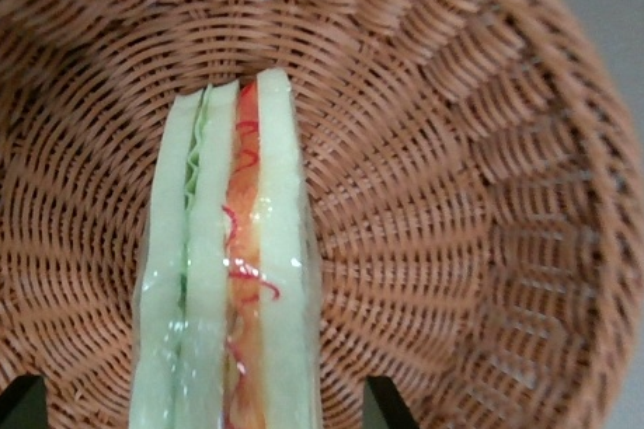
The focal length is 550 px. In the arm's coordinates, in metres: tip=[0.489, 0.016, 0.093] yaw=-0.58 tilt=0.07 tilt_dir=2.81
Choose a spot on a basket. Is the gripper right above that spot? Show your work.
Basket: at (477, 100)
Going straight down, the gripper lands at: (216, 391)
Gap right in the picture ~ 0.092 m
Gap up in the picture ~ 0.086 m
Picture right, in the arm's axes = (cos(yaw), sin(yaw)) = (cos(-0.58), sin(-0.58)) = (0.836, -0.548)
Picture up, in the arm's axes = (-sin(yaw), cos(yaw)) = (0.548, 0.836)
Move = gap right * picture right + gap up * picture up = 0.092 * (0.836, -0.548) + 0.086 * (0.548, 0.836) = (0.124, 0.021) m
New position = tip + move = (0.489, 0.016) + (0.124, 0.021) = (0.613, 0.037) m
Distance to move = sqrt(0.124**2 + 0.021**2) = 0.126 m
Lined up (within 0.02 m)? 0.126 >= 0.02, so no
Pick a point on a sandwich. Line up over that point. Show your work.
Sandwich: at (225, 324)
Going straight down, the gripper lands at: (216, 391)
Gap right in the picture ~ 0.004 m
Gap up in the picture ~ 0.024 m
Picture right, in the arm's axes = (cos(yaw), sin(yaw)) = (cos(-0.58), sin(-0.58)) = (0.836, -0.548)
Picture up, in the arm's axes = (-sin(yaw), cos(yaw)) = (0.548, 0.836)
Move = gap right * picture right + gap up * picture up = 0.004 * (0.836, -0.548) + 0.024 * (0.548, 0.836) = (0.016, 0.018) m
New position = tip + move = (0.489, 0.016) + (0.016, 0.018) = (0.505, 0.034) m
Distance to move = sqrt(0.016**2 + 0.018**2) = 0.024 m
Lined up before moving (within 0.02 m)? 0.024 >= 0.02, so no
